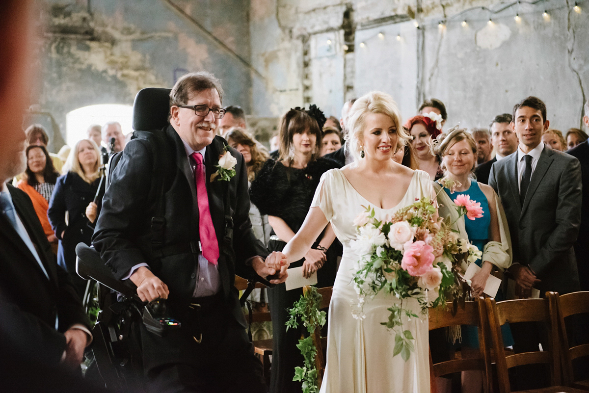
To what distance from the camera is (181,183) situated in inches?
85.6

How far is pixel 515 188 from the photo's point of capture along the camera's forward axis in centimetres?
405

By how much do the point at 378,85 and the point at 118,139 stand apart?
5.57m

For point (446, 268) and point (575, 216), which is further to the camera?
point (575, 216)

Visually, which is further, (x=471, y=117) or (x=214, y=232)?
(x=471, y=117)

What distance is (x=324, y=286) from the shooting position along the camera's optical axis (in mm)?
3744

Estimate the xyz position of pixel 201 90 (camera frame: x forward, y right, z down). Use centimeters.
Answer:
(222, -38, -43)

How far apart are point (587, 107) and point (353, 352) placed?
10.1 feet

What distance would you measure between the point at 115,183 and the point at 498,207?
8.73ft

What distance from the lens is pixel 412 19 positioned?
962cm

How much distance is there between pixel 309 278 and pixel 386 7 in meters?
7.84

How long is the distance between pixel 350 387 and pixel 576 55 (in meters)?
6.90

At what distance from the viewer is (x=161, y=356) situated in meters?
2.08

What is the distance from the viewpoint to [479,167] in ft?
15.7

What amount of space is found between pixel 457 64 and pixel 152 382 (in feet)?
26.8

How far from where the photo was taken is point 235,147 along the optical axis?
4930mm

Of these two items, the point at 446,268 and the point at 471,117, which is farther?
the point at 471,117

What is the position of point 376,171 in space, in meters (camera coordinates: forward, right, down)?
(2.79, 0.42, -0.13)

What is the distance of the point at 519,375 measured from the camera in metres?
3.46

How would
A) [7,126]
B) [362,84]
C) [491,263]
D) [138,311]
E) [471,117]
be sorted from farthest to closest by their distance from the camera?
1. [362,84]
2. [471,117]
3. [491,263]
4. [138,311]
5. [7,126]

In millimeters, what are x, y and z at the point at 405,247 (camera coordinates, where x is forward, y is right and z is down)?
(2080, 424, 196)

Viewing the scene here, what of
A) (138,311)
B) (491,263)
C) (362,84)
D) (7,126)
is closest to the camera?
(7,126)

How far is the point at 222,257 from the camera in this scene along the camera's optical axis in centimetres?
224
